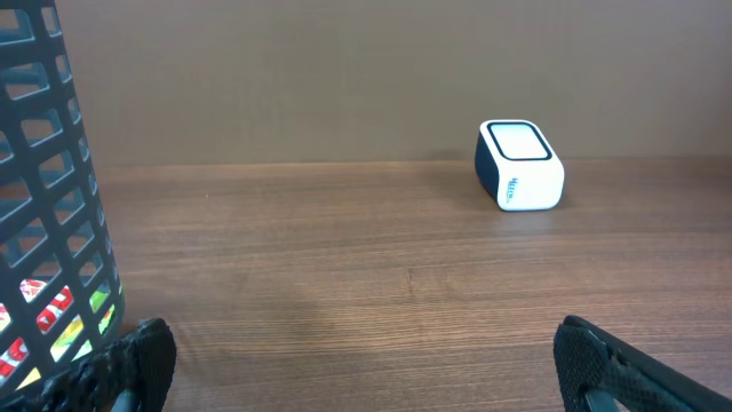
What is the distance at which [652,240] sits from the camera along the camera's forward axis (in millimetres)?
435

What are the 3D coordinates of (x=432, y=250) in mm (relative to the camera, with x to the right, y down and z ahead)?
(73, 49, 417)

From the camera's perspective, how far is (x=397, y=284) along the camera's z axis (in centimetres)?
36.8

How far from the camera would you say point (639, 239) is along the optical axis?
437mm

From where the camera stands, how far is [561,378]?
9.0 cm

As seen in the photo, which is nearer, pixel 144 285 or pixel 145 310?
pixel 145 310

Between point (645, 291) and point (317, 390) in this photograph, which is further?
point (645, 291)

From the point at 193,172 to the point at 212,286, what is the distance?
0.948 feet

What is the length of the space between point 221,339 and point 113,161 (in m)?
0.45

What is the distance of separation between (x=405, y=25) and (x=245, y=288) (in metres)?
0.41

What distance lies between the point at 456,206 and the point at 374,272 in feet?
0.58

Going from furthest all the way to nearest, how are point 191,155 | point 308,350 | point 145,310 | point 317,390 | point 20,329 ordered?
point 191,155 > point 145,310 > point 308,350 > point 317,390 > point 20,329

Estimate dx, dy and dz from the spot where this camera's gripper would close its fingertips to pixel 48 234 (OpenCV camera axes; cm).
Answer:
(-16.4, -1.9, 9.5)

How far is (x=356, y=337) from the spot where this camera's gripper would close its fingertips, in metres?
0.23

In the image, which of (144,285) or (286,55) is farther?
(286,55)

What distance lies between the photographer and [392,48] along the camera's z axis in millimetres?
539

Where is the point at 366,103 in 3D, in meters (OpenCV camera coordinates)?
(-0.002, -0.160, 0.579)

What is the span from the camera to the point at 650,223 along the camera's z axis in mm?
467

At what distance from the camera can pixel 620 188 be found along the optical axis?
551 mm

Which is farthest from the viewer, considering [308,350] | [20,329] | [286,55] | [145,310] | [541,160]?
[286,55]

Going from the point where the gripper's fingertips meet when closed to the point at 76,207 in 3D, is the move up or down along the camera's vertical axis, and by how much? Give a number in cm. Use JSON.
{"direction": "up", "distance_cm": 3.3}

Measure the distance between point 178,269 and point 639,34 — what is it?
706mm

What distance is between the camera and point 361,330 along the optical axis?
317mm

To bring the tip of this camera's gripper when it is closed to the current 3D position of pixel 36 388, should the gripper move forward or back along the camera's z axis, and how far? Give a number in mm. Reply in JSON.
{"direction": "back", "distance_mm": 34}

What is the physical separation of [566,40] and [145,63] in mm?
617

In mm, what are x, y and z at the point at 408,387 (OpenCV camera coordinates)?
(30, 133, 272)

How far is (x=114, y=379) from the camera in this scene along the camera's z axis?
0.236 feet
